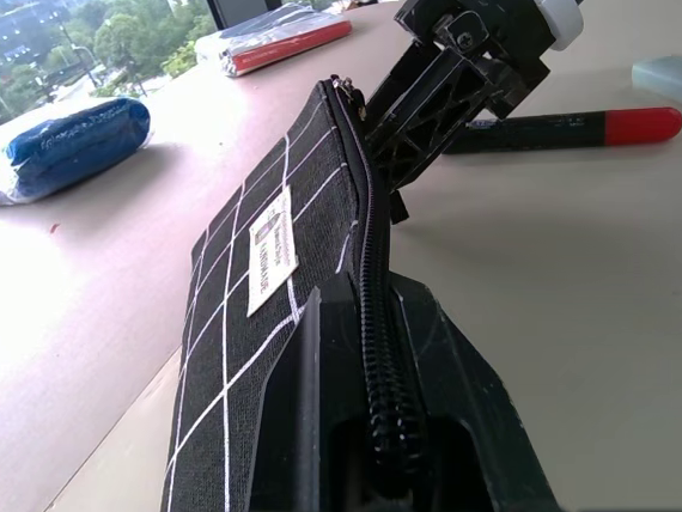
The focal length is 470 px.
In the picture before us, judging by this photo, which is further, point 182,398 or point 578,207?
point 578,207

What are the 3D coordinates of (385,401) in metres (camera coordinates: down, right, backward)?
(0.019, 0.006, -0.063)

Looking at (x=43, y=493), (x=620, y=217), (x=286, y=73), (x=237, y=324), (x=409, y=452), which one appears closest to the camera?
(x=409, y=452)

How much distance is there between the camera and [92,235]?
0.363 m

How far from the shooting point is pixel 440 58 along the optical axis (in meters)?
0.184

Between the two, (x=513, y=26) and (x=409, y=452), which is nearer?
(x=409, y=452)

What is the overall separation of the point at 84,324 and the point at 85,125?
260 millimetres

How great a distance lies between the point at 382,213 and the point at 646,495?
107 mm

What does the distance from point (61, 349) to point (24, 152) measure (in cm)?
24.5

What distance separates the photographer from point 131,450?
191mm

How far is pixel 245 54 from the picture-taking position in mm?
593

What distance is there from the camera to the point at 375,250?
0.315 ft

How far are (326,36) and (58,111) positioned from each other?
328 millimetres

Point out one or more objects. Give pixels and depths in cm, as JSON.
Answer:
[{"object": "white label", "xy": [271, 250], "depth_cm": 16.4}]

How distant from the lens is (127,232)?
34.8cm

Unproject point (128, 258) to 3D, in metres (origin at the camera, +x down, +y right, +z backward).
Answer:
(0.002, -0.144, -0.315)

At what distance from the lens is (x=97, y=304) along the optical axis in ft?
0.924

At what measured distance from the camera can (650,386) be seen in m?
0.153
